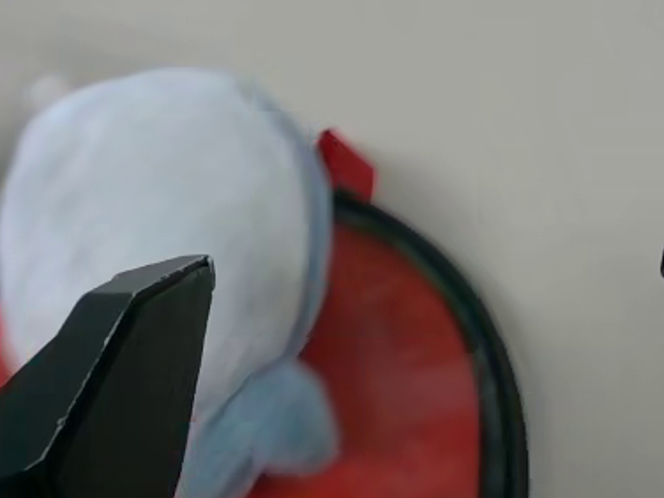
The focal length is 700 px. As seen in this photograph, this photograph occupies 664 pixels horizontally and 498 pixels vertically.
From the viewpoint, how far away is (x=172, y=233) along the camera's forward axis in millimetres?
146

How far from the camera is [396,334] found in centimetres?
18.4

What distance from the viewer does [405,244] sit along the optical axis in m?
0.20

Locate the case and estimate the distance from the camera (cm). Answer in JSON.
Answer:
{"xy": [401, 463], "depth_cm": 16.9}

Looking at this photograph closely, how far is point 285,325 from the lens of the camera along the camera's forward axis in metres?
0.16

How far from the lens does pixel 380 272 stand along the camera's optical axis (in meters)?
0.19

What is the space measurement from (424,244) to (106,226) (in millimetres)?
86

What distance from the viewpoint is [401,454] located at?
170 millimetres

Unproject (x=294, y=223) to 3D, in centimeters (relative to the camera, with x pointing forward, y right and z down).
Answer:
(16.1, -0.9, -0.6)

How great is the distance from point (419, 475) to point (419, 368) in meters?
0.03

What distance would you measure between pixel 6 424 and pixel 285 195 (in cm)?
10.2

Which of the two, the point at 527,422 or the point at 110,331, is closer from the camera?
the point at 110,331

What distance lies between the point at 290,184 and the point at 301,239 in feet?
0.04

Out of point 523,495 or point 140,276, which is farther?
point 523,495

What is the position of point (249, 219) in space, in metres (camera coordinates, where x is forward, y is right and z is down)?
(0.153, -0.018, -0.007)

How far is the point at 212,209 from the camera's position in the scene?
15.1 cm

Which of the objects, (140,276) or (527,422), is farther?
(527,422)

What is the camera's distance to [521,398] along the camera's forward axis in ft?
0.58
